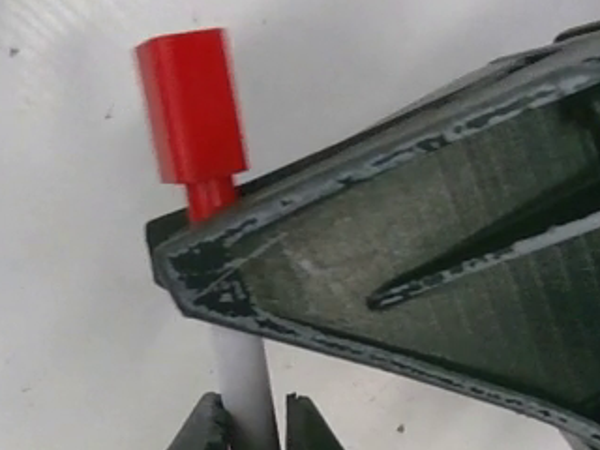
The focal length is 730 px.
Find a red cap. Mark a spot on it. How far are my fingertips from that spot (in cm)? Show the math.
Where the fingertips would meet: pixel (260, 410), depth ~ 14.9 cm
Red cap: pixel (192, 102), depth ~ 11.0 cm
Ahead = object depth - fingertip depth = 11.0 - 14.9 = -3.9 cm
Right of the fingertips ~ -1.0 cm
Down from the fingertips ~ -5.1 cm
Straight-line distance = sqrt(ahead**2 + right**2 + down**2) = sqrt((-3.9)**2 + (-1.0)**2 + (-5.1)**2) = 6.5 cm
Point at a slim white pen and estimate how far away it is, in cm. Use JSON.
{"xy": [250, 434], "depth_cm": 13.1}
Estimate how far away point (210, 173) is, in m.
0.114
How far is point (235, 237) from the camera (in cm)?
11.7
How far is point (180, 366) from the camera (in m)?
0.241
